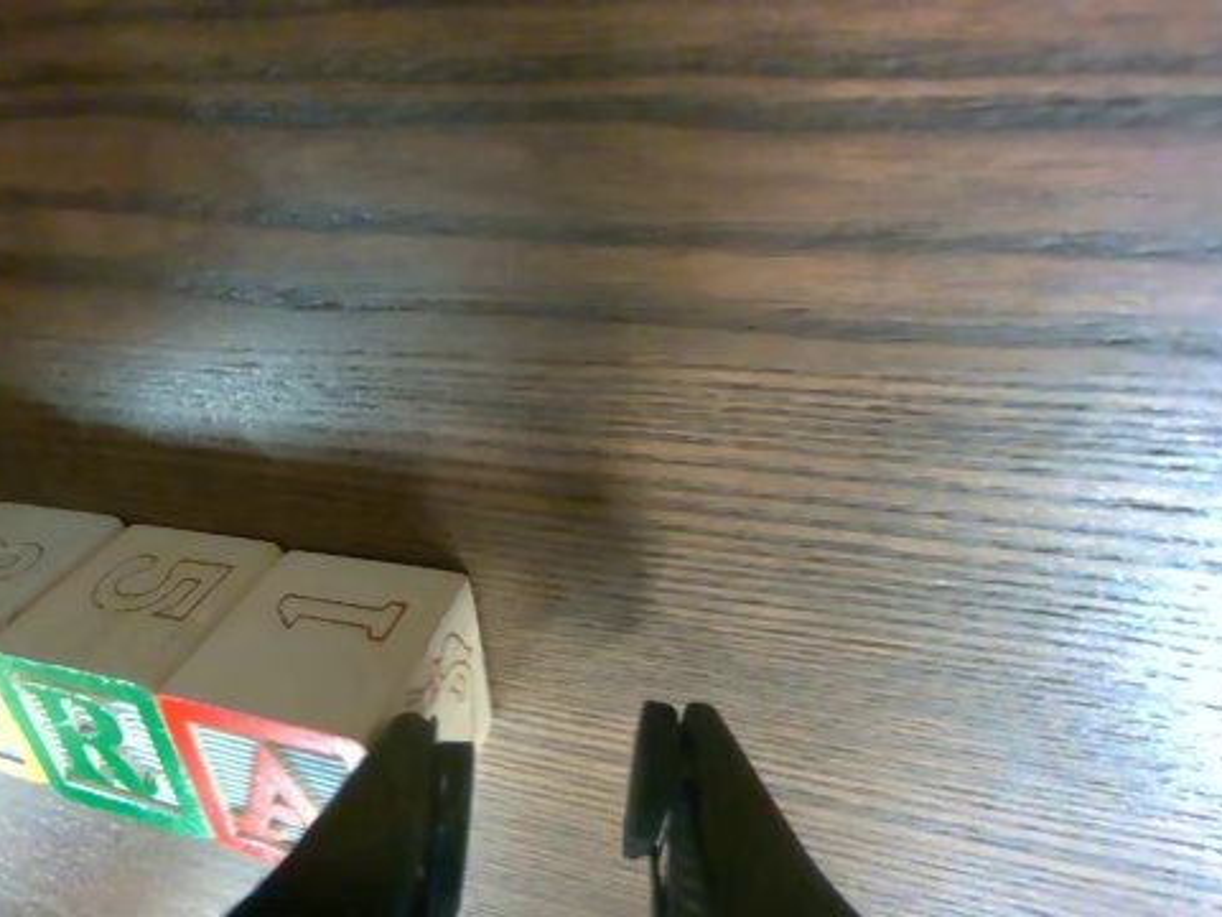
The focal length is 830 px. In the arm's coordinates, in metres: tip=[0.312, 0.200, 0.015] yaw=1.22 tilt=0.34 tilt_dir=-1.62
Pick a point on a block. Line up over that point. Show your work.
Block: at (82, 661)
Spot straight below the gripper: (553, 625)
Error right in the picture ~ -0.052 m
Error up in the picture ~ 0.003 m
Picture right, in the arm's axes = (cos(yaw), sin(yaw)) = (cos(1.22), sin(1.22)) = (0.344, 0.939)
Picture up, in the arm's axes = (-sin(yaw), cos(yaw)) = (-0.939, 0.344)
Move = error right * picture right + error up * picture up = -0.052 * (0.344, 0.939) + 0.003 * (-0.939, 0.344) = (-0.021, -0.048) m
New position = tip + move = (0.312, 0.200) + (-0.021, -0.048) = (0.291, 0.152) m
Length of the move = sqrt((-0.021)**2 + (-0.048)**2) = 0.052 m
Lined up before the move (within 0.02 m)? 0.052 >= 0.02, so no
